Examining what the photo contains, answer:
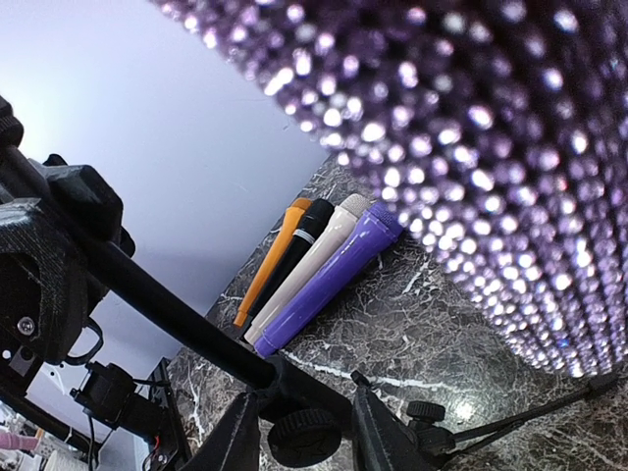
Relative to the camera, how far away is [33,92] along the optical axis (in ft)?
1.582

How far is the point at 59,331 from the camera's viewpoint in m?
0.084

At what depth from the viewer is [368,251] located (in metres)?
0.355

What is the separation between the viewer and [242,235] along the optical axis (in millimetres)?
720

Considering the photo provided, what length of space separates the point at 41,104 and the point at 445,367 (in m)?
0.779

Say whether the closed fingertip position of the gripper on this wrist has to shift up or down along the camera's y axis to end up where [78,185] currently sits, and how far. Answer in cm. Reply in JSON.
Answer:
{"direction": "up", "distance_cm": 6.4}

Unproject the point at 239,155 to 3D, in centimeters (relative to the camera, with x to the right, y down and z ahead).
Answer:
(-14.2, -17.6, 70.9)

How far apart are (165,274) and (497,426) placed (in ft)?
2.061

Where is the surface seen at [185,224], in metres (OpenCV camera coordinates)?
(-0.244, -0.025, 0.660)

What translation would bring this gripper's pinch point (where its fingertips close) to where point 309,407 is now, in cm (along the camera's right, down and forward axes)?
(0.1, 0.4, 0.6)

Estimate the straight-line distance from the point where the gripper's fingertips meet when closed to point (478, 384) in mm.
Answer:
162

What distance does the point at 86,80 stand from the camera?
53.7 cm

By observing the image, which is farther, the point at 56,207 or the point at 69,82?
the point at 69,82

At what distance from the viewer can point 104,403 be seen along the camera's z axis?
0.361 metres

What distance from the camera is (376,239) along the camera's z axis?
351mm

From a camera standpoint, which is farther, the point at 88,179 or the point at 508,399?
the point at 508,399

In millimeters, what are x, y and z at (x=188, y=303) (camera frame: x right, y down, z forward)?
(-244, 141, 668)

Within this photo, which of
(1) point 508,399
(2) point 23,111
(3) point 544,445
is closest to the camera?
(3) point 544,445

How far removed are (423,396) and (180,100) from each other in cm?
68.0

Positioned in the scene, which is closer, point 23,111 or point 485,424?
point 485,424

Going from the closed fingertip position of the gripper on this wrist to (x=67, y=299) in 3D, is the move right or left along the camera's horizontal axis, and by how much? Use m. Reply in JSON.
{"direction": "left", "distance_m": 0.064}

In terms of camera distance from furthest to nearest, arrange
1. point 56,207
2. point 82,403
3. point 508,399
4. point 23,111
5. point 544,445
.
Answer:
point 23,111, point 82,403, point 508,399, point 544,445, point 56,207

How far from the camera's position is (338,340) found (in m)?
0.330

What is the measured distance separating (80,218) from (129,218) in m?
0.604

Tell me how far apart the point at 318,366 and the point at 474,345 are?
0.161m

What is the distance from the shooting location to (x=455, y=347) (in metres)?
0.227

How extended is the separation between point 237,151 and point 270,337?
18.11 inches
